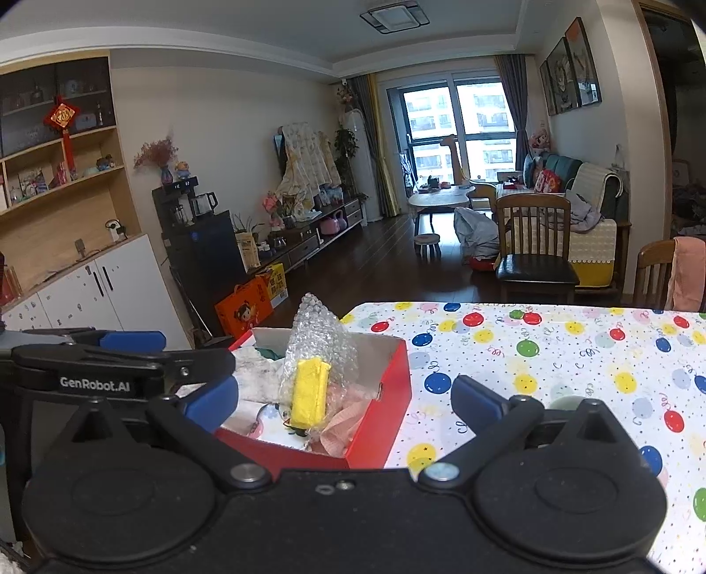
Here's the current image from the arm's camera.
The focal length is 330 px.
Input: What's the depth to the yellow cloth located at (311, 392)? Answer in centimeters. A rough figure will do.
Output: Approx. 38 cm
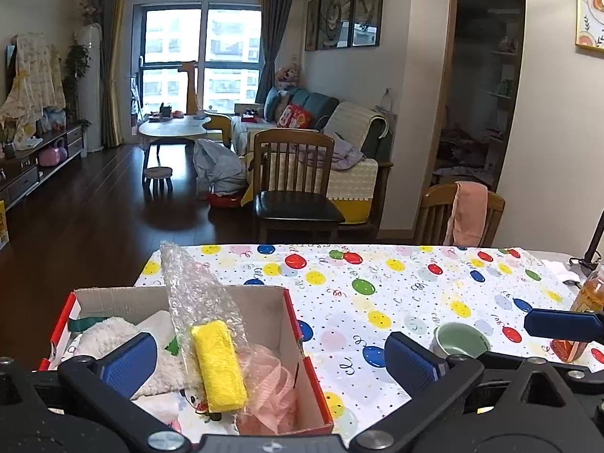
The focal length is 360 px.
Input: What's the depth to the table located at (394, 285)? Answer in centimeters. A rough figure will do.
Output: Approx. 66 cm
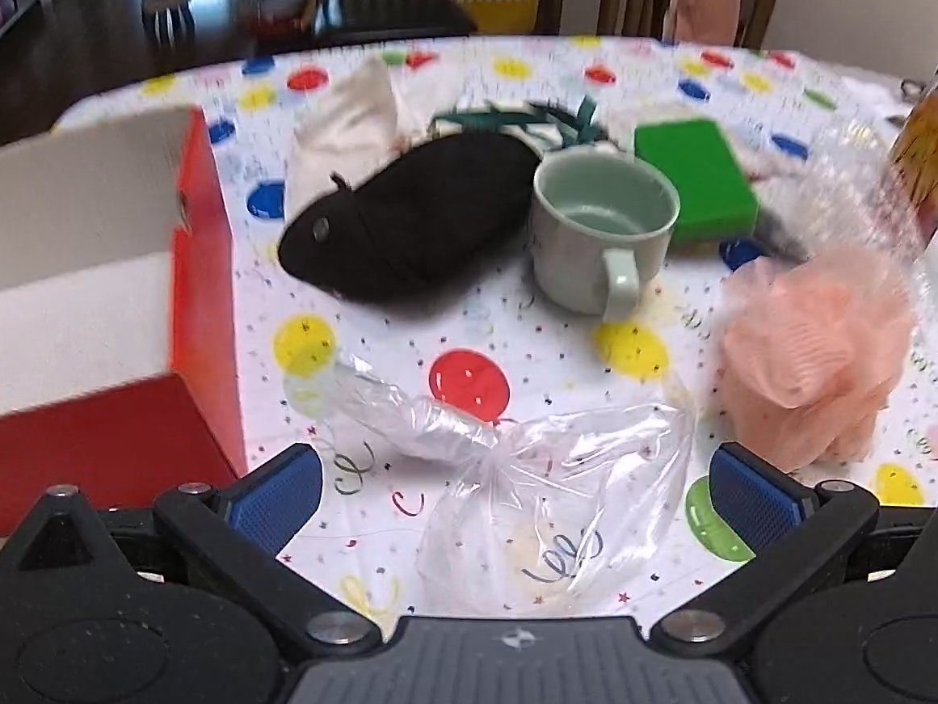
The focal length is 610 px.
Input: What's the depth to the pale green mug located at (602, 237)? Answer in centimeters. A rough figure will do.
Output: Approx. 31 cm
